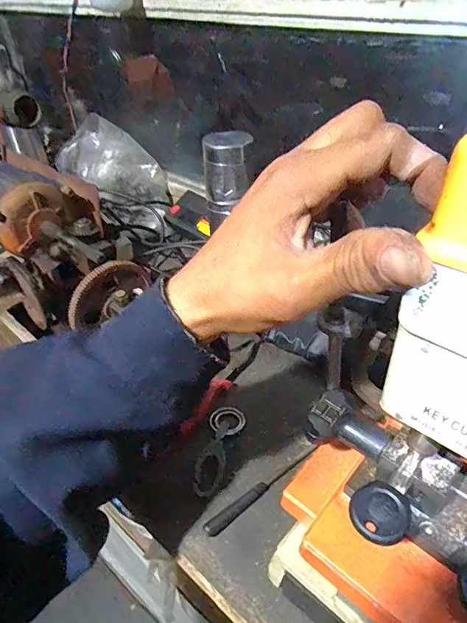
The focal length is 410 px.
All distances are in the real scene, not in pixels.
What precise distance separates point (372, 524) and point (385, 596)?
40 millimetres

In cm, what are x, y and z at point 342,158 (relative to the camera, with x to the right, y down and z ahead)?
(4.7, -6.6, 17.8)

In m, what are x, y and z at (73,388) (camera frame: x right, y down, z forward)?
(-0.086, 0.042, 0.222)

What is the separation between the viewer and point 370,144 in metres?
0.176

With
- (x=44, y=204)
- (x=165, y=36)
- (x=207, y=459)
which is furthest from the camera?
(x=165, y=36)

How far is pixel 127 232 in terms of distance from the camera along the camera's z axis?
0.597m

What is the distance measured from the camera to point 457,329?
0.155 metres

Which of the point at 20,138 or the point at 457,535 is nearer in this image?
the point at 457,535

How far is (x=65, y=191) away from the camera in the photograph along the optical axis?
17.88 inches

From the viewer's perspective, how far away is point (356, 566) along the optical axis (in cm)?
22.4

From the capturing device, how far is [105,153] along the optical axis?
0.652 metres

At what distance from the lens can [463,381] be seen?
16.8 cm

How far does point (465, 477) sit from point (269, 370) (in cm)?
22.0

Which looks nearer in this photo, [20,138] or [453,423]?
[453,423]

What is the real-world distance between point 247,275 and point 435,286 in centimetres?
7.3

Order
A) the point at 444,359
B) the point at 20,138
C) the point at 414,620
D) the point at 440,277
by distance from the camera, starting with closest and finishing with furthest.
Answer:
the point at 440,277
the point at 444,359
the point at 414,620
the point at 20,138

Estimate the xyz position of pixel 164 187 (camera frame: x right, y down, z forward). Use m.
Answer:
(-0.113, -0.204, 0.680)

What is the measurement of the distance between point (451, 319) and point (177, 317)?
0.121m

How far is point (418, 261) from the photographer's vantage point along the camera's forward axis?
13.6 centimetres

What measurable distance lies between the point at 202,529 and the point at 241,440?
0.086 metres

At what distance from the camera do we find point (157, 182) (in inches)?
26.72

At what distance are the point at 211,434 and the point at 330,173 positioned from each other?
0.886 ft
